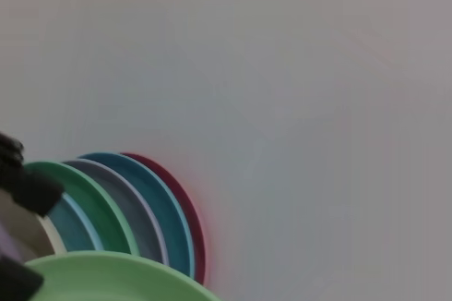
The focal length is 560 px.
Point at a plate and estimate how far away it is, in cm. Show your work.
Location: (136, 211)
Opposite edges: (87, 159), (167, 257)
Span in the image = √((167 - 87)² + (257 - 159)²) = 127 px
Physical span ≈ 10.7 cm
Depth = focal length · physical span / span in the image = 560 · 10.7 / 127 = 47.2 cm
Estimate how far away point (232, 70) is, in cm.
47.1
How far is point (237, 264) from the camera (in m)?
0.488
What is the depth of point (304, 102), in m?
0.442
